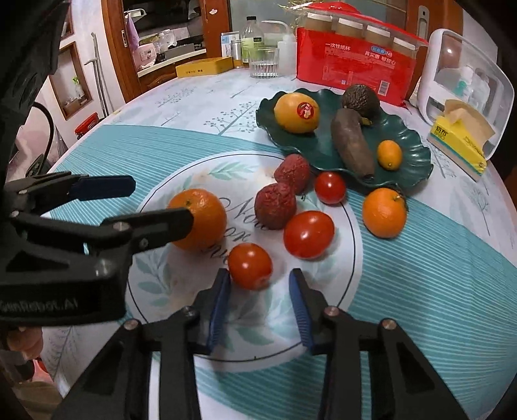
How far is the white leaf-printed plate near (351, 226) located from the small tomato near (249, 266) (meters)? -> 0.093
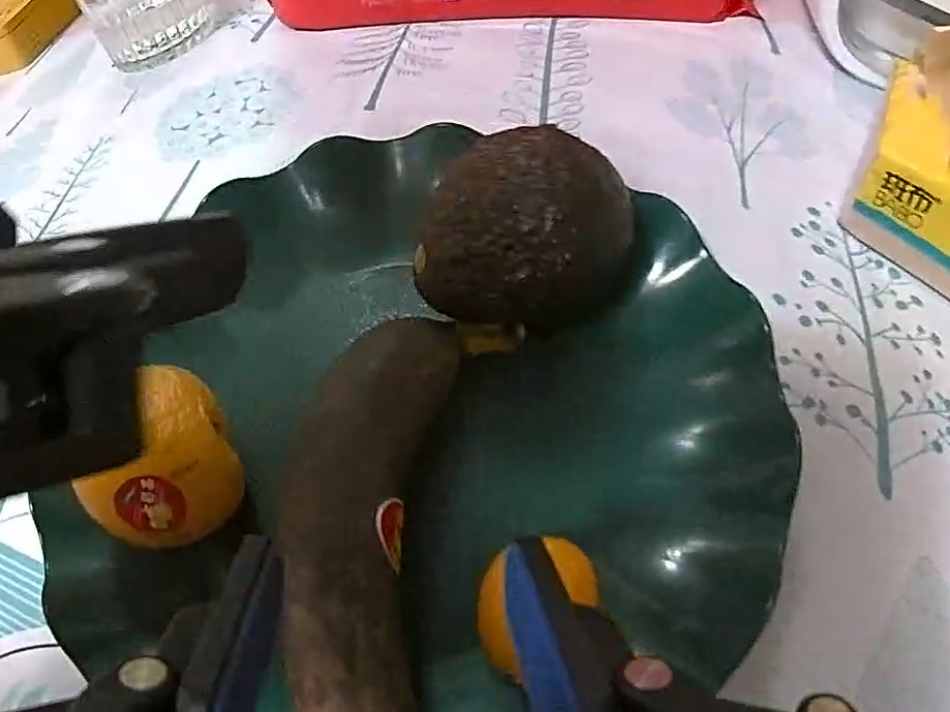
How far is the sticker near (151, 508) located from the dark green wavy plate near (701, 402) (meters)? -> 0.162
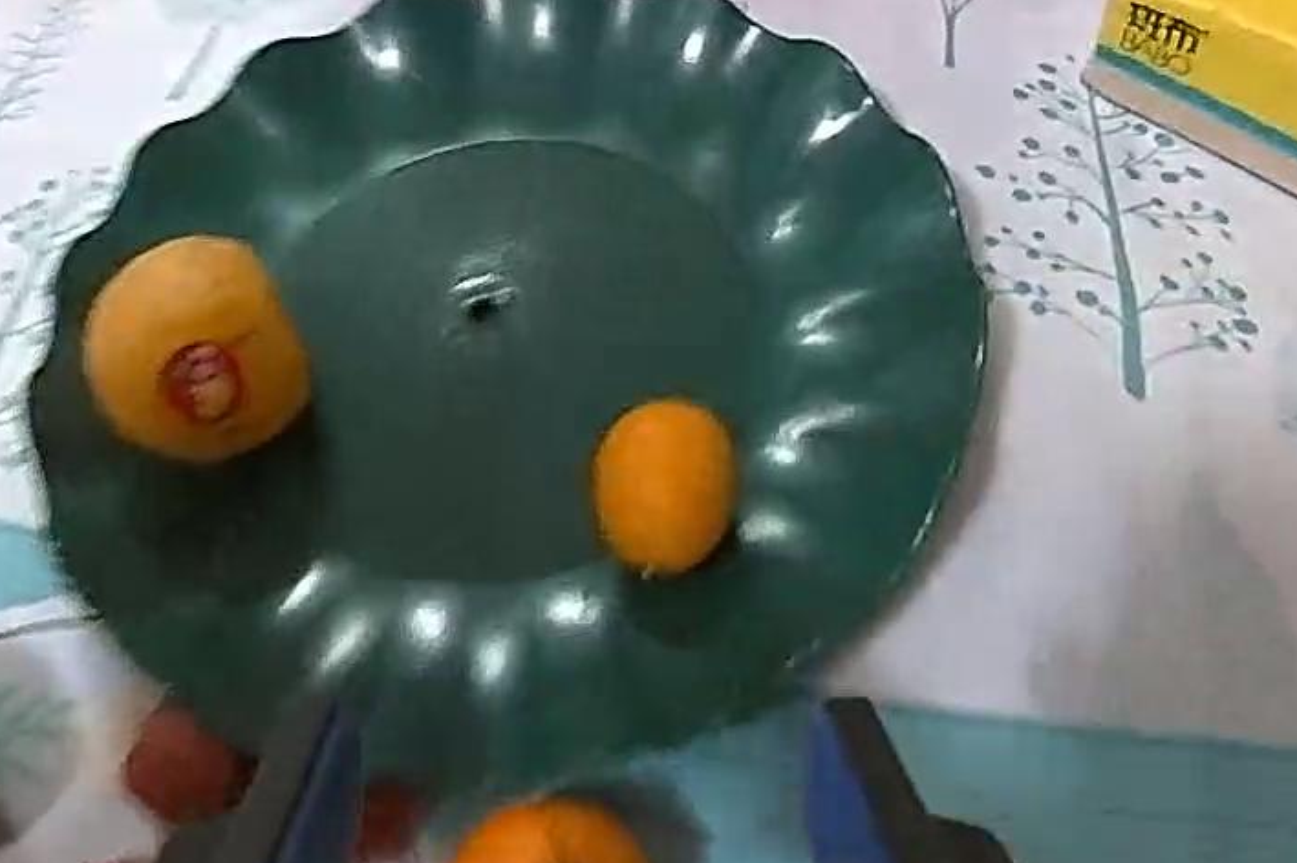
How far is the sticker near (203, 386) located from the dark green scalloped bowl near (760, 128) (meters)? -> 0.166
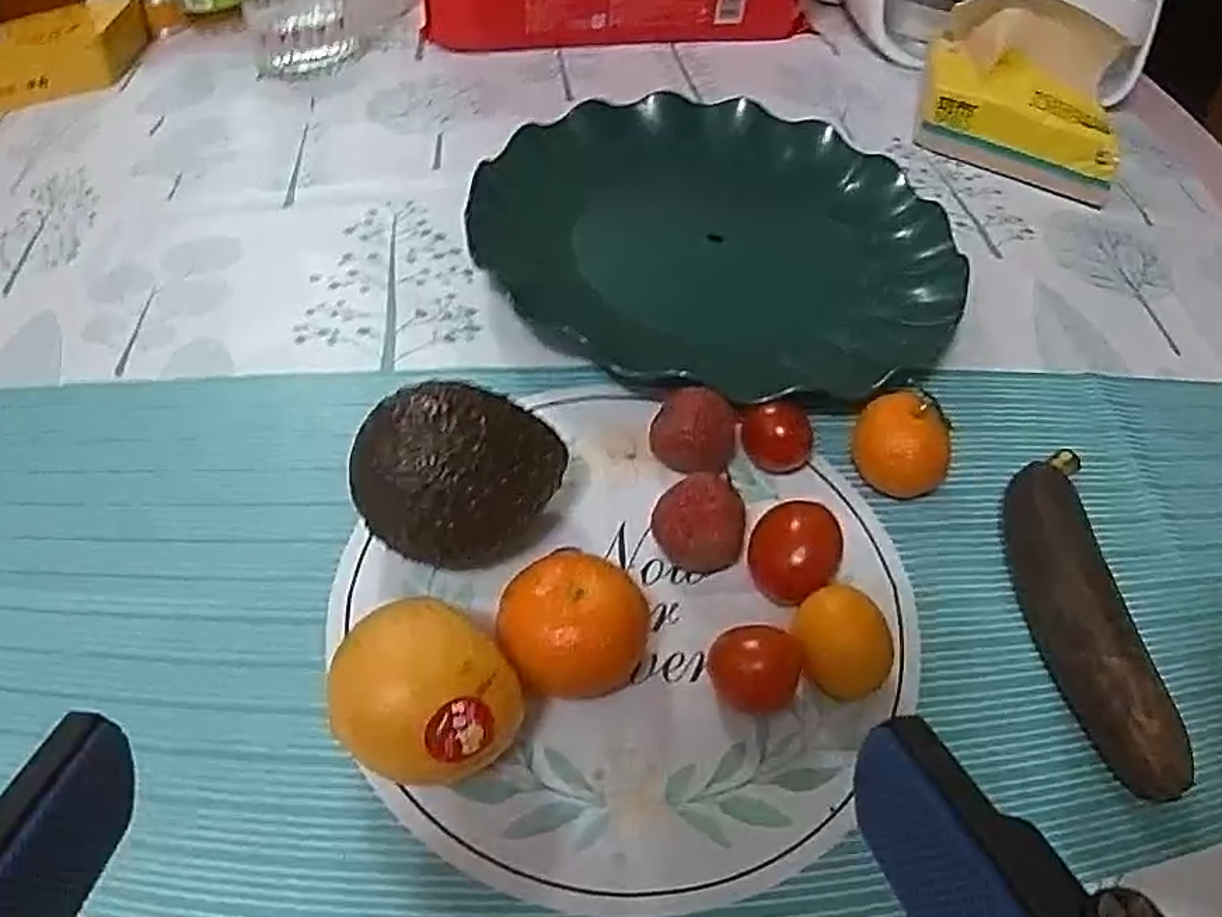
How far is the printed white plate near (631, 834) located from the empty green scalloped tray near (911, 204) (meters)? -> 0.345
